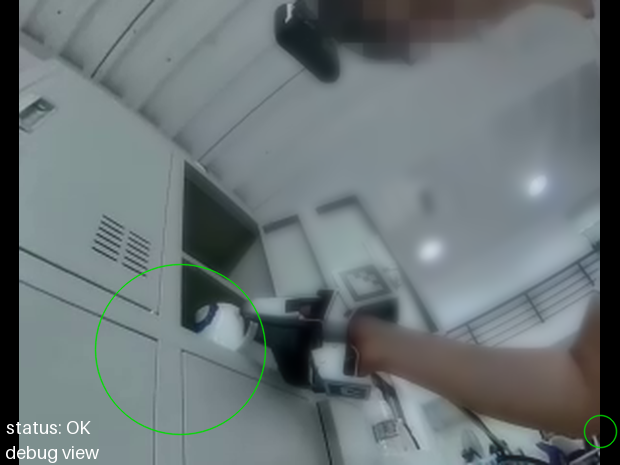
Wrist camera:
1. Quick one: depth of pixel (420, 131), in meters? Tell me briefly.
The camera's distance to pixel (420, 131) comes out to 2.00 m.
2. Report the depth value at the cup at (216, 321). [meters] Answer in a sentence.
The cup at (216, 321) appears at a camera distance of 0.38 m.
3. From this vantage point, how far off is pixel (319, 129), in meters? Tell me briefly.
The camera's distance to pixel (319, 129) comes out to 1.84 m.
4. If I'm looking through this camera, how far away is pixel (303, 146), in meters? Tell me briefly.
Pixel (303, 146) has a depth from the camera of 1.88 m.
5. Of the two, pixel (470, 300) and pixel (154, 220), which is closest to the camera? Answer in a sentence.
Of pixel (154, 220) and pixel (470, 300), the one nearer the lens is pixel (154, 220).
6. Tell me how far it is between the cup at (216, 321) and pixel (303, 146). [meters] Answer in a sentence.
The Euclidean distance from the cup at (216, 321) to pixel (303, 146) measures 1.64 m.
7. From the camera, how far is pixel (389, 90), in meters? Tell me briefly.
The depth of pixel (389, 90) is 1.80 m.
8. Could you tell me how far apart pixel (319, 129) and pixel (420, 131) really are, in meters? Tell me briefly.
Straight-line distance, pixel (319, 129) to pixel (420, 131): 0.66 m.
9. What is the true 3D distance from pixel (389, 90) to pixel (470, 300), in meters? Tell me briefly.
The distance separating pixel (389, 90) and pixel (470, 300) is roughly 5.67 m.
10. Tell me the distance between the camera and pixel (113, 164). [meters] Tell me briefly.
Pixel (113, 164) lies at roughly 0.36 m from the camera.
